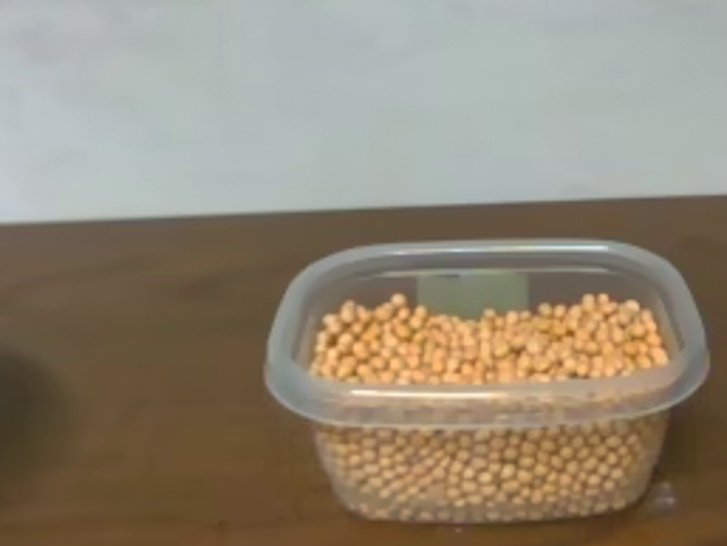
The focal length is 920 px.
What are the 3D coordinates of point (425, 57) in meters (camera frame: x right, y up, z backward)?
(0.041, 0.131, -0.577)

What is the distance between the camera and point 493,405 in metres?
0.30

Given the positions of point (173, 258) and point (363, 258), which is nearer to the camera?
point (363, 258)

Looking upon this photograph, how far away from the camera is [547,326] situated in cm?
37.2

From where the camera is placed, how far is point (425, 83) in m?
0.58

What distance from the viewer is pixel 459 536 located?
13.37 inches

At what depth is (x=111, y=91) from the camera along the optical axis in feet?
1.96

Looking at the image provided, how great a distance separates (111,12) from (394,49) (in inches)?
6.41

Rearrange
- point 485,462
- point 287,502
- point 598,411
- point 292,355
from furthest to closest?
1. point 287,502
2. point 292,355
3. point 485,462
4. point 598,411

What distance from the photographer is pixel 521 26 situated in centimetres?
56.4

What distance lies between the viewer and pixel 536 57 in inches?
22.55

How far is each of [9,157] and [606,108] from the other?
14.70 inches

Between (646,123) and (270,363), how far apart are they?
36.1 centimetres

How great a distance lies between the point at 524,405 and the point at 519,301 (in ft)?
0.33

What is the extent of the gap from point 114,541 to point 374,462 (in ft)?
0.36

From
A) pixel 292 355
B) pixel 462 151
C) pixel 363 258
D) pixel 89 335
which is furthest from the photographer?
pixel 462 151

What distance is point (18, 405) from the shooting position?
1.484ft

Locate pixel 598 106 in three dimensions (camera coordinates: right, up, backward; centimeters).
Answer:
(15.2, 10.8, -58.3)

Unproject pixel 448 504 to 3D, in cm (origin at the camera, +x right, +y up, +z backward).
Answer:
(3.2, -8.5, -33.2)

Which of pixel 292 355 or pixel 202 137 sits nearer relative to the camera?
pixel 292 355

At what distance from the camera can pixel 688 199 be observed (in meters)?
0.60

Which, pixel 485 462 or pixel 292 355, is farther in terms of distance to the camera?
pixel 292 355

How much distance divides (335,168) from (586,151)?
0.16m
